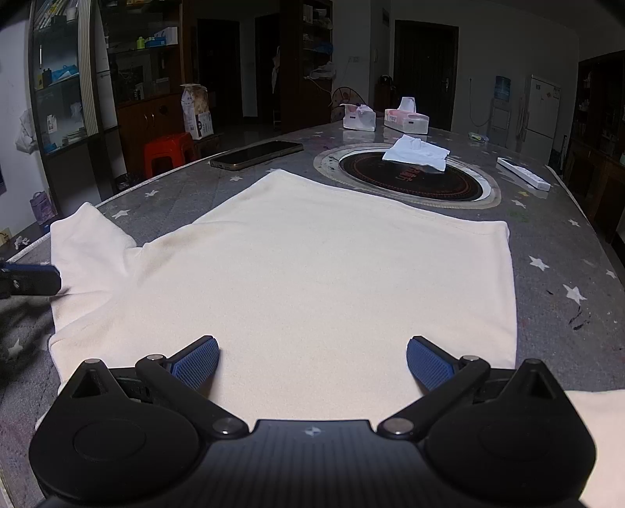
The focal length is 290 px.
What's the distance from my viewpoint to the spot at pixel 525,138?
1) 16.7ft
2) 9.8ft
=> 2) 9.8ft
quick q: the spot at pixel 375,33 farther from cam than the spot at pixel 270,323?
1) Yes
2) No
=> 1) Yes
How far is the spot at pixel 282,119 from where the picture was taken?
1) 26.4ft
2) 39.7ft
3) 11.7ft
4) 17.6ft
=> 3) 11.7ft
Say whether the spot at pixel 77,197 sits closer to the lens than the spot at pixel 72,247 does.
1) Yes
2) No
=> 2) No
Camera distance of the spot at pixel 78,174?
1) 4.3ft
2) 7.7ft
3) 2.4ft
4) 13.8ft
=> 1) 4.3ft
Measure how far the spot at pixel 270,323 and the spot at pixel 78,174 are from each other.
1) 6.4ft
2) 9.5ft
3) 13.9ft
=> 1) 6.4ft
